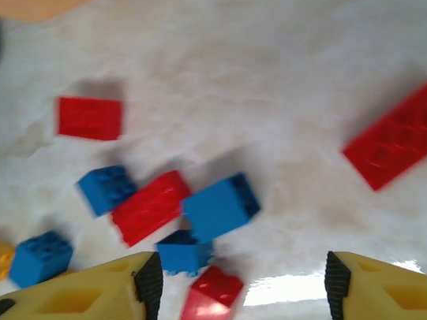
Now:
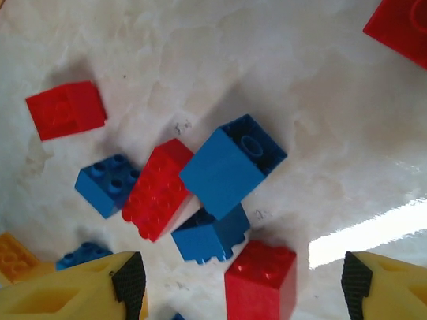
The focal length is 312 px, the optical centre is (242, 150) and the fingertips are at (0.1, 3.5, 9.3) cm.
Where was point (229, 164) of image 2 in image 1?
[225, 205]
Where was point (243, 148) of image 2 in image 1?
[239, 197]
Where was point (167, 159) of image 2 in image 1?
[171, 185]
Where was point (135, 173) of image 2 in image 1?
[131, 185]
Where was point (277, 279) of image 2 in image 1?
[229, 301]
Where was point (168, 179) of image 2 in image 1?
[165, 200]
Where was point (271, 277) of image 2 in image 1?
[225, 297]
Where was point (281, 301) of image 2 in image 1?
[226, 319]
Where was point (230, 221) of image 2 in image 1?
[205, 246]
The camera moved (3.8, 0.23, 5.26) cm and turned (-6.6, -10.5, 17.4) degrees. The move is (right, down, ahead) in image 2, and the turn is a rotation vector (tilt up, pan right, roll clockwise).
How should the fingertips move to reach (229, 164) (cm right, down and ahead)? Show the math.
Match in image 1: (225, 205)
Lens distortion: small
Corrected for the turn = (225, 205) rotated by (6.6, 10.5, -17.4) degrees = (293, 163)
Parallax in x = 293 − 229 = 64 px
Pixels from centre = 293 − 242 = 51 px
Depth = (focal length × move right − pixels from centre × move ahead) ÷ parallax = (312 × 3.8 − 51 × 5.26) ÷ 64 = (1185.6 − 268.26) ÷ 64 = 917.34 ÷ 64 = 14.3 cm
Right of the camera = (x − centre x) × depth ÷ focal length = (229 − 242) × 14.3 ÷ 312 = -0.6 cm
Down from the camera = (y − centre y) × depth ÷ focal length = (164 − 150) × 14.3 ÷ 312 = 0.6 cm
From the fingertips = (right, down, depth) − fingertips = (-0.6, 0.6, 14.3) − (0.1, 3.5, 9.3) = (-0.7, -2.9, 5.0) cm
Is that point where the fingertips would close? no
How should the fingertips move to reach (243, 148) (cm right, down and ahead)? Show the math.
Match in image 1: (239, 197)
Lens distortion: small
Corrected for the turn = (239, 197) rotated by (6.6, 10.5, -17.4) degrees = (305, 152)
Parallax in x = 305 − 243 = 62 px
Pixels from centre = 305 − 242 = 63 px
Depth = (focal length × move right − pixels from centre × move ahead) ÷ parallax = (312 × 3.8 − 63 × 5.26) ÷ 62 = (1185.6 − 331.38) ÷ 62 = 854.22 ÷ 62 = 13.8 cm
Right of the camera = (x − centre x) × depth ÷ focal length = (243 − 242) × 13.8 ÷ 312 = 0.0 cm
Down from the camera = (y − centre y) × depth ÷ focal length = (148 − 150) × 13.8 ÷ 312 = -0.1 cm
From the fingertips = (right, down, depth) − fingertips = (0.0, -0.1, 13.8) − (0.1, 3.5, 9.3) = (-0.1, -3.6, 4.5) cm
Is that point where the fingertips would close? no
